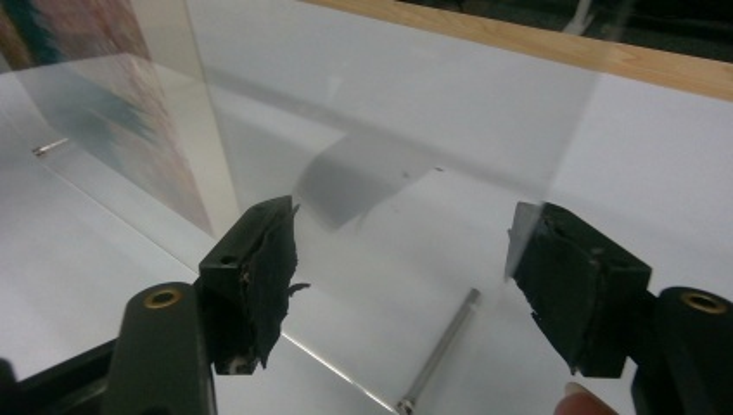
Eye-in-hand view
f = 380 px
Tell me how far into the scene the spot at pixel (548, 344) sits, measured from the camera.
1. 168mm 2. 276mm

1

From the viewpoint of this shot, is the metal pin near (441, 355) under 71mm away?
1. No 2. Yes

1

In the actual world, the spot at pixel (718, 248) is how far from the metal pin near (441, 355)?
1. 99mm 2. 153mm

2

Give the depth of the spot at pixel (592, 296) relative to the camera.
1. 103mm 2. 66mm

2

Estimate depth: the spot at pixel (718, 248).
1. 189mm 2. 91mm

1

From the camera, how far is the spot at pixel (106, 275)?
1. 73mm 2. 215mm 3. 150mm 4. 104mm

2

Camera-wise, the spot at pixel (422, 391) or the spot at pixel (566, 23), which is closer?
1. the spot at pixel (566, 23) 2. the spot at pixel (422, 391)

2

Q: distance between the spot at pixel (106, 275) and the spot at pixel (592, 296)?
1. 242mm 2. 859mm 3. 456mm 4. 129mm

1

